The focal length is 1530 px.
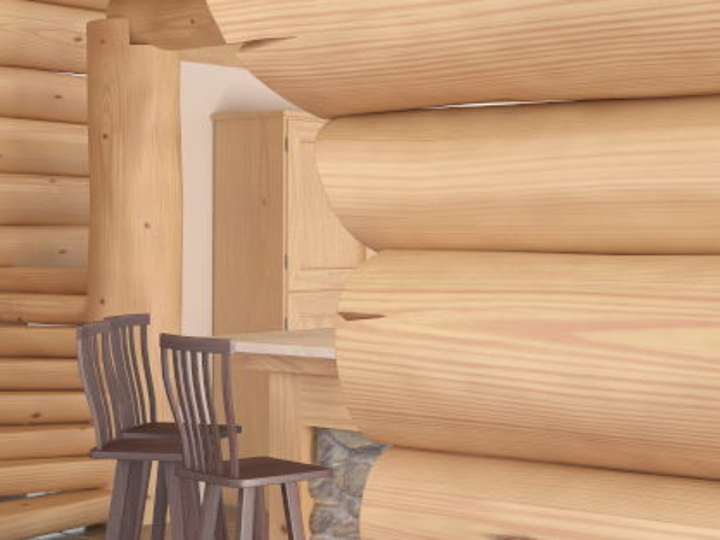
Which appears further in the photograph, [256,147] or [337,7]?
[256,147]

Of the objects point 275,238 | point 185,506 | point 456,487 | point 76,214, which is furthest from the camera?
point 76,214

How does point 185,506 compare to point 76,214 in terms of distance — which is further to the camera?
point 76,214

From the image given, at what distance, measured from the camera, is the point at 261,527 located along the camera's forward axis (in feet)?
17.9

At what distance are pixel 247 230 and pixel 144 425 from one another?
2971mm

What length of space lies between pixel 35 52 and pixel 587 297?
7306 mm

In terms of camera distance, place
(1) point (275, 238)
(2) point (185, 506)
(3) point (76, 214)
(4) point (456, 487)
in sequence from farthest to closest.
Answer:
(3) point (76, 214), (1) point (275, 238), (2) point (185, 506), (4) point (456, 487)

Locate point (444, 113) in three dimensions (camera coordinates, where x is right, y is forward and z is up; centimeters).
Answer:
(19, 354, 36)

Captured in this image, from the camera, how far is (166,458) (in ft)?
18.5

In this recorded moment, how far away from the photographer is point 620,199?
316cm

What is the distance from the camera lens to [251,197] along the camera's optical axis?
9.25 m

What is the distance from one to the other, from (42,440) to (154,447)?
291 cm

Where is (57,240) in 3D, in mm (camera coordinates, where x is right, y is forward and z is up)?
(-1993, 10005, 194)

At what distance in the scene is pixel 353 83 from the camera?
11.5ft

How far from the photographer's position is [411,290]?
3.38 m

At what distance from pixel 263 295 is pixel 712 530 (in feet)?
20.9

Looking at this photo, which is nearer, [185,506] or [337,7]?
[337,7]

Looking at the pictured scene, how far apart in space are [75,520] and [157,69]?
259cm

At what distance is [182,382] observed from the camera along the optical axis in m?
5.19

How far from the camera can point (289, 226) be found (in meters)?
9.11

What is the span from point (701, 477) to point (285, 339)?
9.83 feet

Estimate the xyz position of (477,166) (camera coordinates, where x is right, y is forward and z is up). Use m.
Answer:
(0.26, 3.37, 0.23)

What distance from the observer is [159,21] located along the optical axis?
855cm
